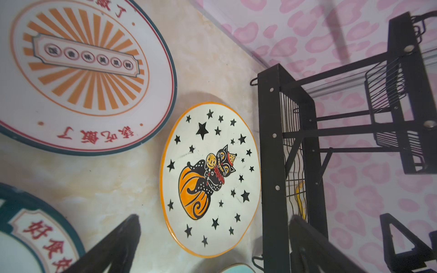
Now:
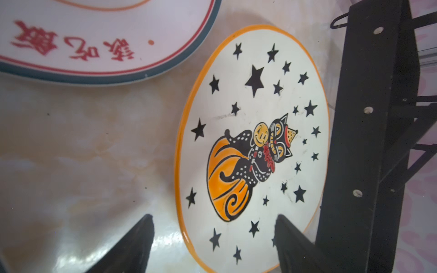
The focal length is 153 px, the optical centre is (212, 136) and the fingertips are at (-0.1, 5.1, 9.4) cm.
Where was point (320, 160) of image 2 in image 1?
[255, 170]
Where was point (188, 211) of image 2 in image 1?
[169, 213]
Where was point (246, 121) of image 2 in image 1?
[200, 154]
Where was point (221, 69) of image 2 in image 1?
[180, 130]
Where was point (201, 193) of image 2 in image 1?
[176, 202]
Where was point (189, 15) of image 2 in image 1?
[160, 107]
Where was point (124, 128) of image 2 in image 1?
[128, 171]
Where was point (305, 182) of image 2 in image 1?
[247, 187]
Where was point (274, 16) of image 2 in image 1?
[211, 89]
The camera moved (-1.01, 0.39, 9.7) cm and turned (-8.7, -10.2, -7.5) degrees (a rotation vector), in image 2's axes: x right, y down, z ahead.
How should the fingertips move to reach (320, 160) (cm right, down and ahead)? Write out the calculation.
Same point in image 1: (255, 170)
Lens distortion: small
Without the rotation = (255, 170) rotated by (8.7, 10.2, 7.5) degrees = (281, 155)
Disparity in x = 281 - 320 = -39 px
Pixels from centre = 281 - 212 = 69 px
Depth = (focal length * move right - pixels from centre * move ahead) / disparity = (153 * (-1.01) - 69 * 9.7) / (-39) = (-154.53 - 669.3) / (-39) = -823.83 / (-39) = 21.1 cm
Right of the camera ≈ 14.8 cm
Down from the camera ≈ 3.1 cm
From the fingertips = (right, down, depth) - fingertips = (14.8, 3.1, 21.1) - (-0.1, 5.1, 9.4) = (14.9, -2.0, 11.7) cm
Between the fingers? no
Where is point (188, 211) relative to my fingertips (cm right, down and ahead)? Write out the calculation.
Same point in image 1: (169, 213)
Lens distortion: small, but non-square pixels can throw off triangulation
Depth ≈ 10.6 cm
Right of the camera ≈ -1.7 cm
Down from the camera ≈ 4.9 cm
From the fingertips = (right, down, depth) - fingertips = (-1.7, 4.9, 10.6) - (-0.1, 5.1, 9.4) = (-1.6, -0.2, 1.2) cm
Between the fingers? maybe
